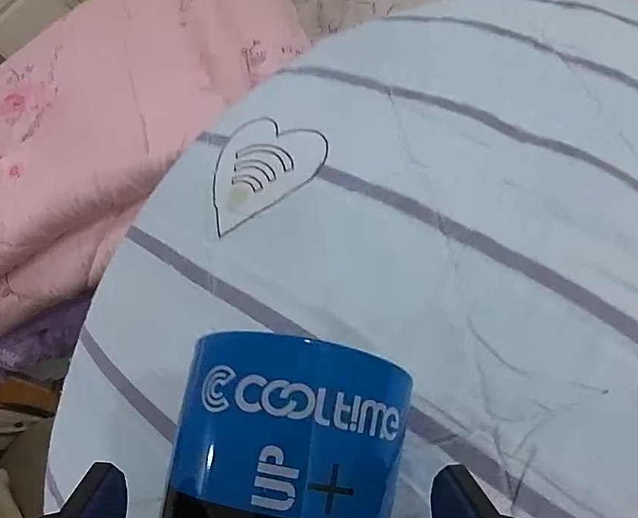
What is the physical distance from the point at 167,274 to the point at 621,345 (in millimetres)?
194

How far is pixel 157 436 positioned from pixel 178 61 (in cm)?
68.2

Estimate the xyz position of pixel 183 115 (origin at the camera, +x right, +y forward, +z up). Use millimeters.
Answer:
(-183, 615, 208)

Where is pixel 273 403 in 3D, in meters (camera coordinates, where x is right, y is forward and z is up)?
(-0.010, 0.099, -0.032)

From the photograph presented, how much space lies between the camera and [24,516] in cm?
50.7

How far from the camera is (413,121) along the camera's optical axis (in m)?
0.208

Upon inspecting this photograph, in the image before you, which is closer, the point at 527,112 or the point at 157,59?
the point at 527,112

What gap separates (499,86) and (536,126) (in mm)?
31

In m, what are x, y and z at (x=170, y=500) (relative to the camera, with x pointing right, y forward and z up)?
(-0.036, 0.097, -0.058)

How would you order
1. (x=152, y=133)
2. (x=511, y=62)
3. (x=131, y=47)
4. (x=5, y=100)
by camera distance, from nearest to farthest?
(x=511, y=62) < (x=152, y=133) < (x=131, y=47) < (x=5, y=100)

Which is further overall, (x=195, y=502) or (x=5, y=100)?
(x=5, y=100)

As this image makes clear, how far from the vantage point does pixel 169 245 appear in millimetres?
222

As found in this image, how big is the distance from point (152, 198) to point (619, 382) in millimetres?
239

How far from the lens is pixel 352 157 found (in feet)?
0.681

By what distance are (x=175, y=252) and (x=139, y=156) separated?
1.436 feet

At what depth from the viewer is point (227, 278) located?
0.198 m

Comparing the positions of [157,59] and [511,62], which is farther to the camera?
[157,59]

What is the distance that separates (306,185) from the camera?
208 millimetres

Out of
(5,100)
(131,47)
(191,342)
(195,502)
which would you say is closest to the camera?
(195,502)

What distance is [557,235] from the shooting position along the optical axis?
16.0 centimetres

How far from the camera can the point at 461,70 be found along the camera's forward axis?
8.52 inches

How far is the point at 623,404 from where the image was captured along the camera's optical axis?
0.124 metres

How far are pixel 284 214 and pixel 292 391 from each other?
0.115 m
